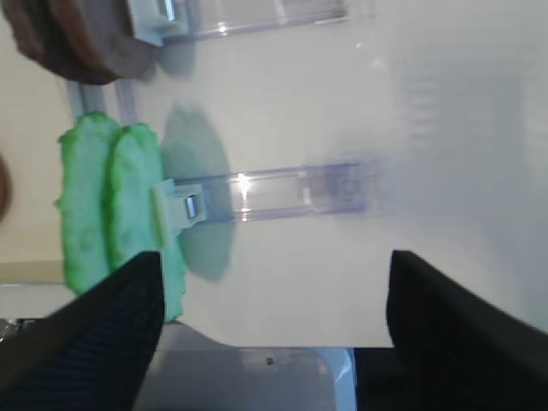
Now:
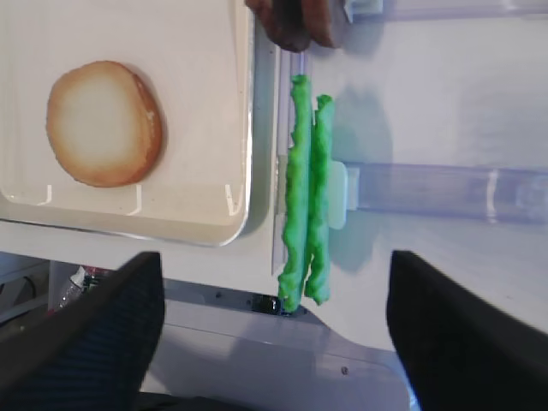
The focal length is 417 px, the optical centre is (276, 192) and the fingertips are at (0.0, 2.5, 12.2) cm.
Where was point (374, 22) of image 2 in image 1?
[186, 42]
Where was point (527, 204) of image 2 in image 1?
[349, 194]
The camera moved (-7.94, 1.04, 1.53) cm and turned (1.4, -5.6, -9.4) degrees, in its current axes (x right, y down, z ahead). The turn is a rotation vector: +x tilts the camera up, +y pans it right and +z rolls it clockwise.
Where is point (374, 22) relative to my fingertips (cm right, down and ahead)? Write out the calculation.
Same point in image 1: (186, 42)
Lens distortion: small
Corrected for the turn = (186, 42) rotated by (-1.4, 5.6, 9.4) degrees = (252, 46)
Parallax in x = 252 - 374 = -122 px
Pixels from centre = 252 - 276 = -24 px
Depth = (focal length * move right - pixels from centre * move ahead) / parallax = (417 * (-7.94) - (-24) * 1.53) / (-122) = (-3310.98 - (-36.72)) / (-122) = -3274.26 / (-122) = 26.8 cm
Right of the camera: about 6.2 cm
Down from the camera: about -10.8 cm
From the fingertips = (right, down, depth) - fingertips = (6.2, -10.8, 26.8) - (0.0, 2.5, 12.2) = (6.2, -13.3, 14.6) cm
Would the fingertips close on that exact spot? no
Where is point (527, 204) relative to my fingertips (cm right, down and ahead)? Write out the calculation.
Same point in image 1: (349, 194)
Lens distortion: small
Corrected for the turn = (349, 194) rotated by (-1.4, 5.6, 9.4) degrees = (390, 220)
Parallax in x = 390 - 527 = -137 px
Pixels from centre = 390 - 276 = 114 px
Depth = (focal length * move right - pixels from centre * move ahead) / parallax = (417 * (-7.94) - 114 * 1.53) / (-137) = (-3310.98 - 174.42) / (-137) = -3485.4 / (-137) = 25.4 cm
Right of the camera: about 15.1 cm
Down from the camera: about 0.7 cm
From the fingertips = (right, down, depth) - fingertips = (15.1, 0.7, 25.4) - (0.0, 2.5, 12.2) = (15.1, -1.8, 13.2) cm
Would the fingertips close on that exact spot? no
